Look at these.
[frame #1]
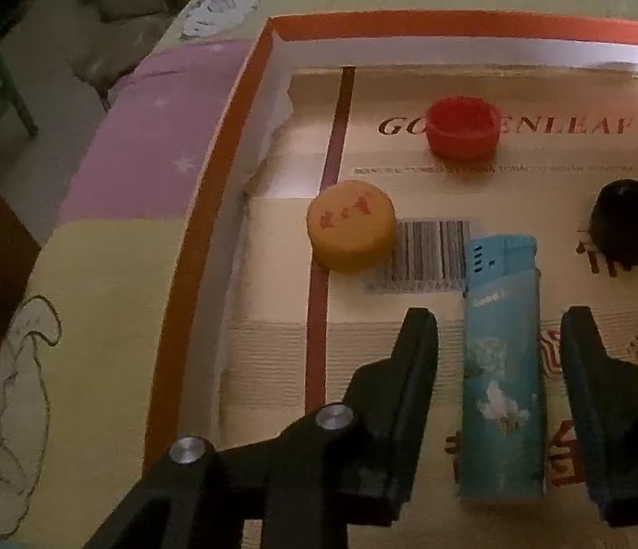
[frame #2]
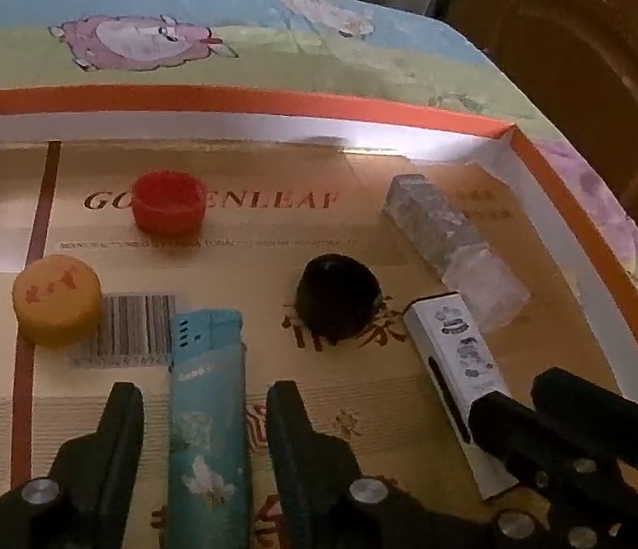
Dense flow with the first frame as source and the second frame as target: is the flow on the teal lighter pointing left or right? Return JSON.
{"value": "left"}

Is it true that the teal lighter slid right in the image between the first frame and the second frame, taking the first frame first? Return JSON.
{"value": "no"}

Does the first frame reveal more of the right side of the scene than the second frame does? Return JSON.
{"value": "no"}

